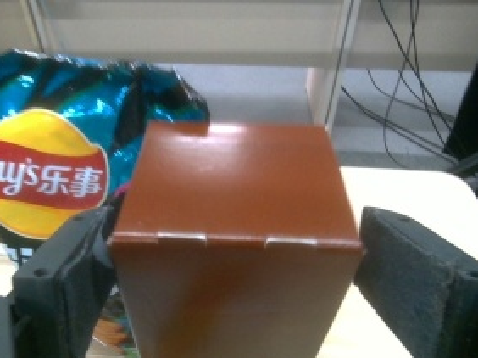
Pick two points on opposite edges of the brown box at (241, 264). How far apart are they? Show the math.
Physical span ≈ 4.4 cm
Endpoints: (116, 264), (356, 264)
Span in pixels = 356 - 116 = 240 px
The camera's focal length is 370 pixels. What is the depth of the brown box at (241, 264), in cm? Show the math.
Depth = focal length · physical span / span in pixels = 370 · 4.4 / 240 = 6.8 cm
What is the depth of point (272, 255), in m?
0.07
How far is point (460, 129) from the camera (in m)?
1.14
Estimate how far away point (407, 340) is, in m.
0.08
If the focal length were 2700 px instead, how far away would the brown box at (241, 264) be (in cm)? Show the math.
Depth = focal length · physical span / span in pixels = 2700 · 4.4 / 240 = 49.5 cm
